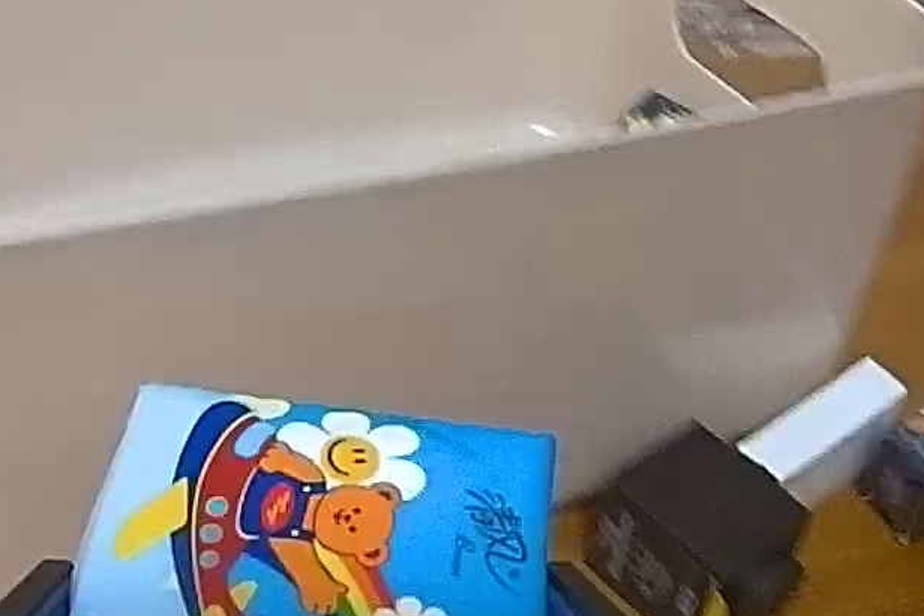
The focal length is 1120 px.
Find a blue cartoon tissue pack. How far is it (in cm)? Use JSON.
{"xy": [287, 565], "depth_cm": 14.3}
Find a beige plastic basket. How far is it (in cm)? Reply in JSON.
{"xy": [287, 125], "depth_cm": 39.9}
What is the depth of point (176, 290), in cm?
18.6
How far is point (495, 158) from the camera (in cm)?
18.7
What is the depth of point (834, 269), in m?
0.250
